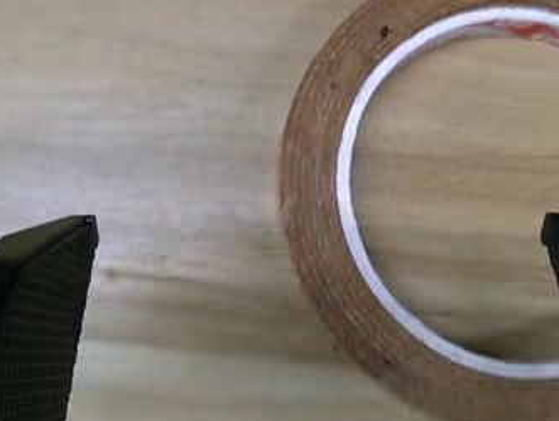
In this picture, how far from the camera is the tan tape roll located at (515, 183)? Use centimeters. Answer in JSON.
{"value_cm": 17.5}
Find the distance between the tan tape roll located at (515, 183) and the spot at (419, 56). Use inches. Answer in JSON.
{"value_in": 1.6}
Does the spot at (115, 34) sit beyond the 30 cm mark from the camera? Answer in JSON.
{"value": false}
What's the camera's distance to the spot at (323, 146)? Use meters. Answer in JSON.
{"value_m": 0.168}
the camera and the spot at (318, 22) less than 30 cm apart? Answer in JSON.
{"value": true}
